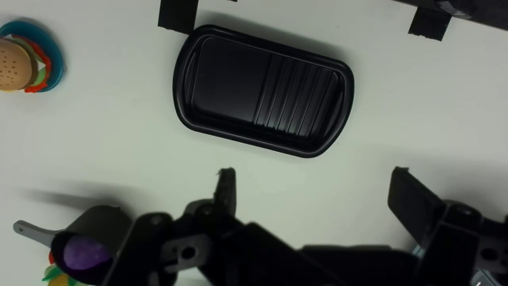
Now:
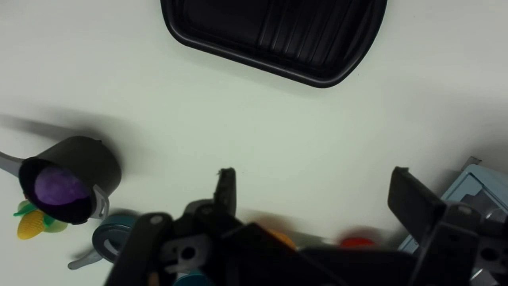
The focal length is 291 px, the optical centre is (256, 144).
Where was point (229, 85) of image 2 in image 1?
[230, 158]
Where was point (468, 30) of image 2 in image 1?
[422, 108]
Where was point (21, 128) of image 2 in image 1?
[48, 200]
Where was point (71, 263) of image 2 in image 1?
out of view
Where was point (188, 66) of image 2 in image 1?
[195, 144]
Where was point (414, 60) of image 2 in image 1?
[381, 132]
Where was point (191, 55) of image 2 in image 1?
[198, 136]
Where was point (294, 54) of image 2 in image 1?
[283, 132]
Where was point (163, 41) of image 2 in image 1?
[174, 126]
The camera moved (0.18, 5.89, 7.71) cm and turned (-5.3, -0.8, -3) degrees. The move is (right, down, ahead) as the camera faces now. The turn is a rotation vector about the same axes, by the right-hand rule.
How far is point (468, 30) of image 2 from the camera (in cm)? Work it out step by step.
Same point in image 1: (422, 108)
Lens distortion: small
With the camera's turn undone = (422, 108) rotated by (5.3, 0.8, 3) degrees = (432, 89)
Parallax in y = 89 - 30 = 59 px
Pixels from centre = 89 - 144 = -55 px
Depth = (focal length * move down - pixels from centre * move ahead) / parallax = (291 * 5.89 - (-55) * 7.71) / 59 = (1713.99 - (-424.05)) / 59 = 2138.04 / 59 = 36.2 cm
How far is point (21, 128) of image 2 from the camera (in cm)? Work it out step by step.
Same point in image 1: (48, 200)
Lens distortion: small
With the camera's turn undone = (48, 200) rotated by (5.3, 0.8, 3) degrees = (55, 162)
Parallax in x = 55 - 21 = 34 px
Pixels from centre = 55 - 256 = -201 px
Depth = (focal length * move right - pixels from centre * move ahead) / parallax = (291 * 0.18 - (-201) * 7.71) / 34 = (52.38 - (-1549.71)) / 34 = 1602.09 / 34 = 47.1 cm
